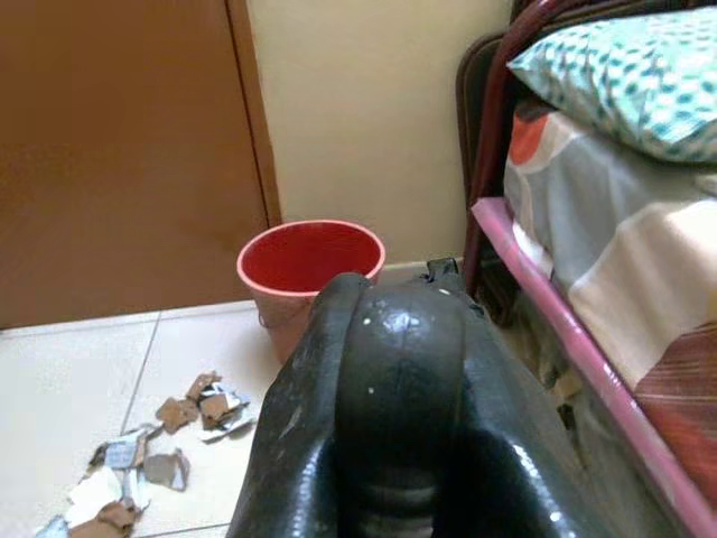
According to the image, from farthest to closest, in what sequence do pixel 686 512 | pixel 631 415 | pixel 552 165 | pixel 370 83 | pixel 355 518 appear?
pixel 370 83 > pixel 552 165 > pixel 631 415 > pixel 686 512 > pixel 355 518

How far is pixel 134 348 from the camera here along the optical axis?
1.13m

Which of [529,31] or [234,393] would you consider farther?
[234,393]

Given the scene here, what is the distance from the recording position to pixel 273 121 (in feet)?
3.19

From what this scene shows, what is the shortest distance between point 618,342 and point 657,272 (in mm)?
111

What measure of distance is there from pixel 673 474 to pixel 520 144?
56.2 cm

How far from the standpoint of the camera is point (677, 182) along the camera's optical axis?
0.55 m

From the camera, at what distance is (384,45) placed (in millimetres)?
909

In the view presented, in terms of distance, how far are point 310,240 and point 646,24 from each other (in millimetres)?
717

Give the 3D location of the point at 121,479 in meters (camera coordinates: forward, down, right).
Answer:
(0.852, 0.413, -0.451)

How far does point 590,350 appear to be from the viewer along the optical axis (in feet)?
2.09

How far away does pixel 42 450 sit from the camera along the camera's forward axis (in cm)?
91.6

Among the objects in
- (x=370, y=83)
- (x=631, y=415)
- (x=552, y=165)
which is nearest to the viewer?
(x=631, y=415)

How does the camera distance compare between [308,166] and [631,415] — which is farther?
[308,166]

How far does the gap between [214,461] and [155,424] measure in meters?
0.17

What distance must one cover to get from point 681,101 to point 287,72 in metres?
0.68

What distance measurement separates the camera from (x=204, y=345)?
113.2 centimetres

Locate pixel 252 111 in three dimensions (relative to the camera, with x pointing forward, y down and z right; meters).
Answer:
(0.956, -0.310, -0.228)

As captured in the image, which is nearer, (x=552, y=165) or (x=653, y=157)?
(x=653, y=157)

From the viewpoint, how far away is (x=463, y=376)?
0.06 m

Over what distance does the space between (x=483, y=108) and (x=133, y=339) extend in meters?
0.99

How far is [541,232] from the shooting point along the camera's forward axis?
772 mm

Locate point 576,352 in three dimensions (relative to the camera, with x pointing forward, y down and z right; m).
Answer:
(0.656, 0.134, 0.309)
